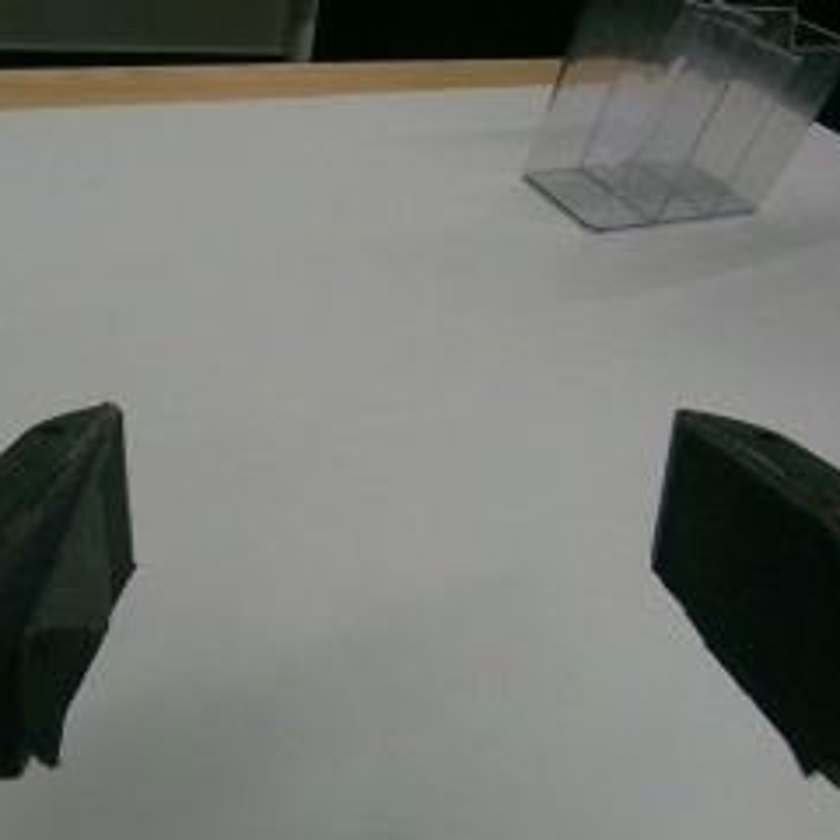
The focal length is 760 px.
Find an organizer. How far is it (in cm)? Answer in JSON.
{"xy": [687, 113], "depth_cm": 32.9}
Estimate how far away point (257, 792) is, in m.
0.154
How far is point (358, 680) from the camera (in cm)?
17.6
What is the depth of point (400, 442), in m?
0.235
